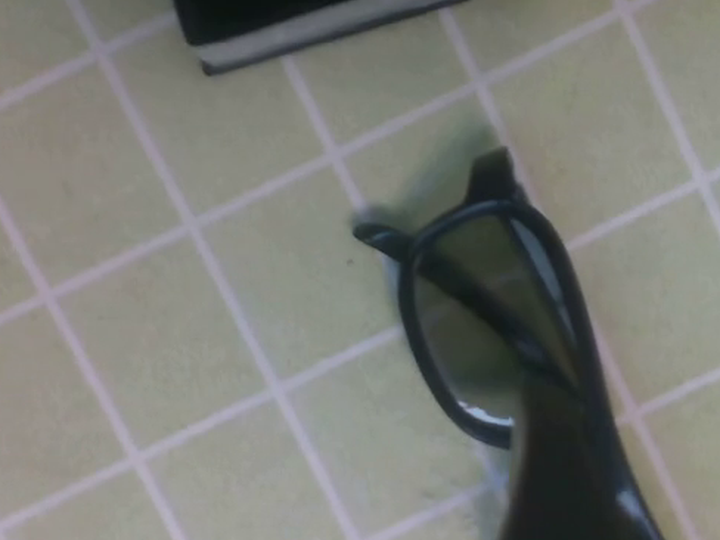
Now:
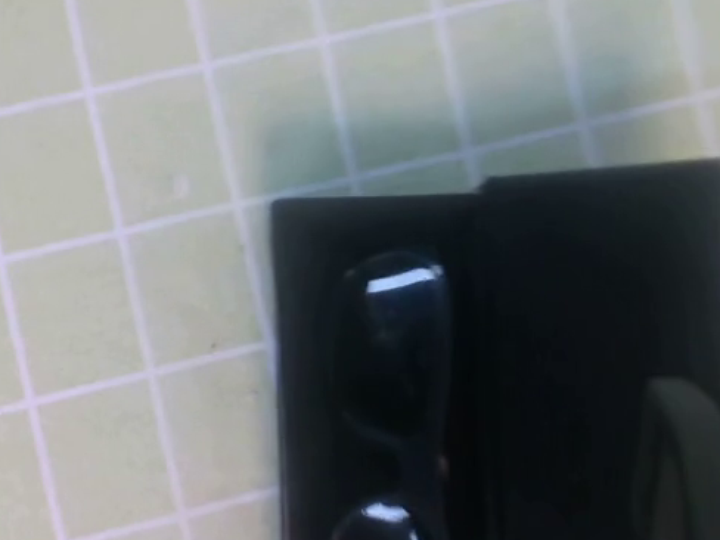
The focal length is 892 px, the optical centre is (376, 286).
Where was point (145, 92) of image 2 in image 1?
out of view
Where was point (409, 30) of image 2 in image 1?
out of view
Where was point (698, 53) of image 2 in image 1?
out of view
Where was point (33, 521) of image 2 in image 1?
out of view
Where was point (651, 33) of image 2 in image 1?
out of view
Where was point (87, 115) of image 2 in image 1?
out of view
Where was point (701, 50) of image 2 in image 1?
out of view
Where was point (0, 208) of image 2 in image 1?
out of view
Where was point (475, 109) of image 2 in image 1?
out of view
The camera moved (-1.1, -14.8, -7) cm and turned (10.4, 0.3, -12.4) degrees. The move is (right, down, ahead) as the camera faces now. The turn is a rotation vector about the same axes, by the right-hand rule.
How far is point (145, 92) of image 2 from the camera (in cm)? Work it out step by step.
In image 1: out of view, so can't triangulate
Depth ≈ 30.4 cm
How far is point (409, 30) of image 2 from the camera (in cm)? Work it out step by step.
In image 1: out of view, so can't triangulate
Depth ≈ 31.7 cm
